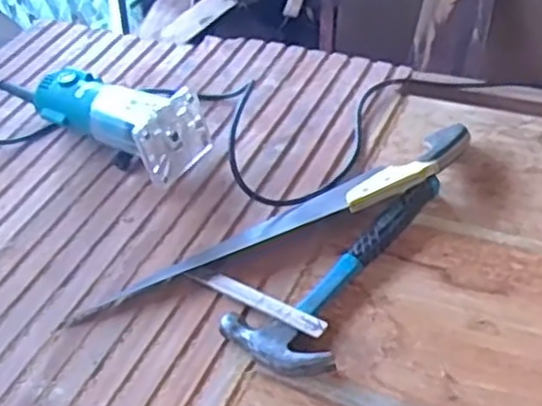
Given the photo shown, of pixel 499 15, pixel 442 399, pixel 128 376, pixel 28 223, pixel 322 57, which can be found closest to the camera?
pixel 442 399

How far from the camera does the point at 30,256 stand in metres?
0.779

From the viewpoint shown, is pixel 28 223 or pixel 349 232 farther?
pixel 28 223

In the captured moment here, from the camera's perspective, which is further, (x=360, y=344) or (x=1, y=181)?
(x=1, y=181)

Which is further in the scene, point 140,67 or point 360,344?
point 140,67

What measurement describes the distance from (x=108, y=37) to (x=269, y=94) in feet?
1.036

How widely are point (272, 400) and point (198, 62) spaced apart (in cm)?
53.7

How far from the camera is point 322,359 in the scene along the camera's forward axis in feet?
2.046

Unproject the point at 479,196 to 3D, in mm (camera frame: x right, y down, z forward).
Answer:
(216, -7, 751)

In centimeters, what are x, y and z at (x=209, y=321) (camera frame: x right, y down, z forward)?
(-5.8, 11.1, 68.6)

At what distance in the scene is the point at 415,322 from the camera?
2.136 ft

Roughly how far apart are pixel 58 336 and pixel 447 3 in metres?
1.853

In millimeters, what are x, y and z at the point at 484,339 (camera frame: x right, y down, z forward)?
(185, 118, 632)

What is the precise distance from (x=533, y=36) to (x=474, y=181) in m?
1.732

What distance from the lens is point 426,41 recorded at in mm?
2204

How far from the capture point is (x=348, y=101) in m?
0.895

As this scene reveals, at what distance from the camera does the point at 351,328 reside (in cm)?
65.6

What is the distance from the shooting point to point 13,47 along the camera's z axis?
1117 mm

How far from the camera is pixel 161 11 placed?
2341 mm

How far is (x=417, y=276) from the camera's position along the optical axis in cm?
69.1

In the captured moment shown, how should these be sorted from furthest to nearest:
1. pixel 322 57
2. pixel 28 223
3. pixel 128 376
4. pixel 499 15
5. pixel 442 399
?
pixel 499 15
pixel 322 57
pixel 28 223
pixel 128 376
pixel 442 399

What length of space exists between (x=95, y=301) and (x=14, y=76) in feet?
1.427

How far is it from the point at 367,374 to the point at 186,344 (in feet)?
0.554
